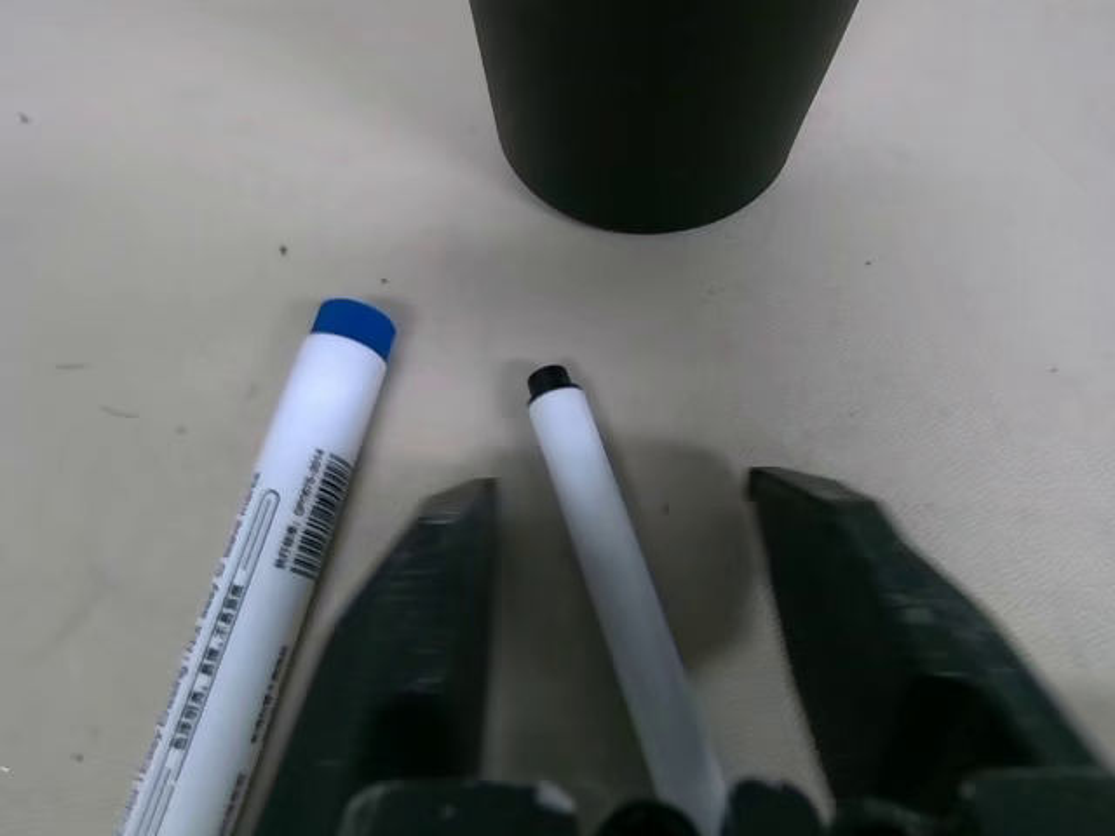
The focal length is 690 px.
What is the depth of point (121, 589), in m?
0.107
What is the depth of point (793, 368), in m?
0.123
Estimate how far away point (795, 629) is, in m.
0.089
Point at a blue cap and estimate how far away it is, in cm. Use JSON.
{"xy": [356, 326], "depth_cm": 11.7}
